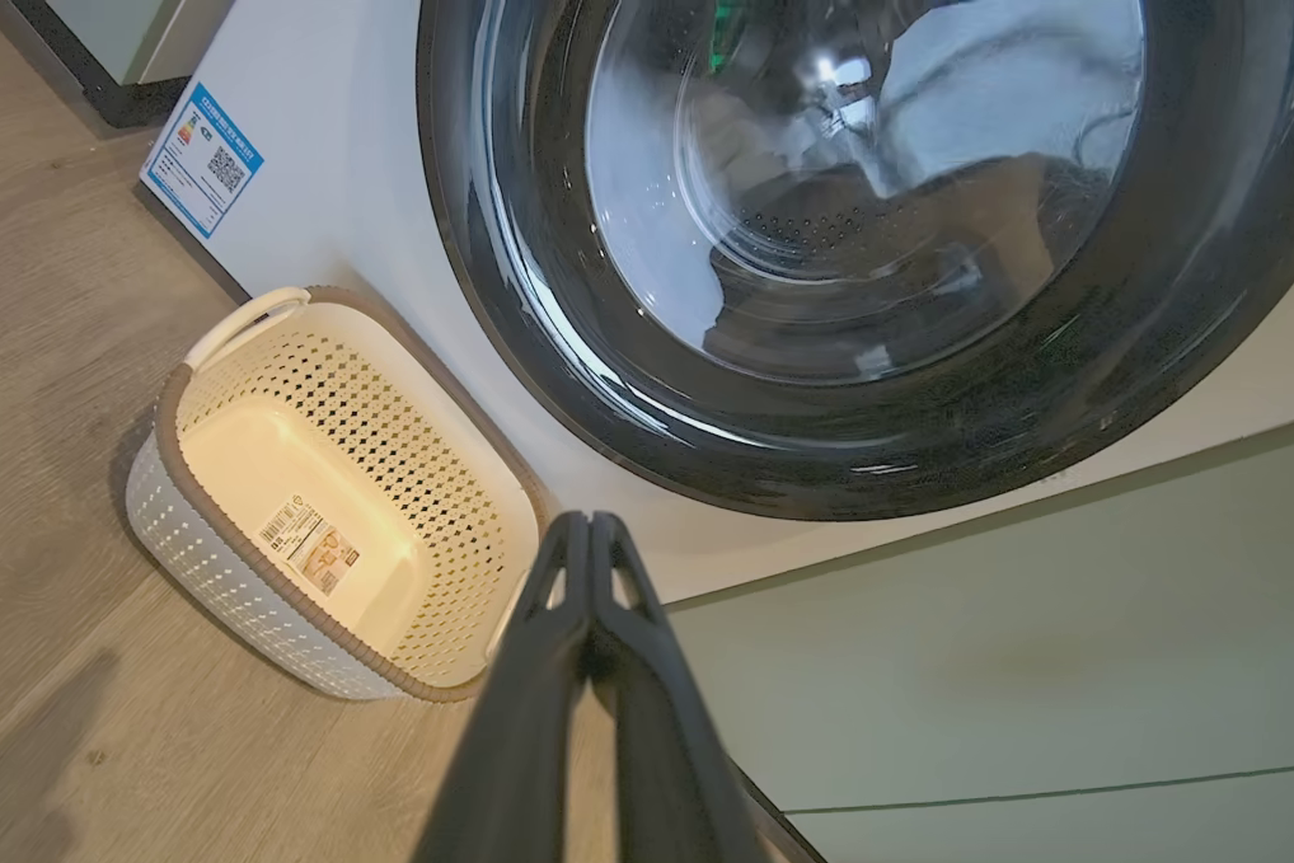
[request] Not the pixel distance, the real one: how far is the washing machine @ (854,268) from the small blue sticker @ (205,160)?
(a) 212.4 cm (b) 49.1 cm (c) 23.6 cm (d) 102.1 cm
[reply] b
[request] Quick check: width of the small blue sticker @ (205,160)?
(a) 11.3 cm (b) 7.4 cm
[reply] b
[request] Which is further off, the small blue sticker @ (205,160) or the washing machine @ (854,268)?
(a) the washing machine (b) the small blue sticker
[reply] b
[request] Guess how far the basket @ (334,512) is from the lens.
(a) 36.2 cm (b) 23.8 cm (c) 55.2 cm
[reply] c
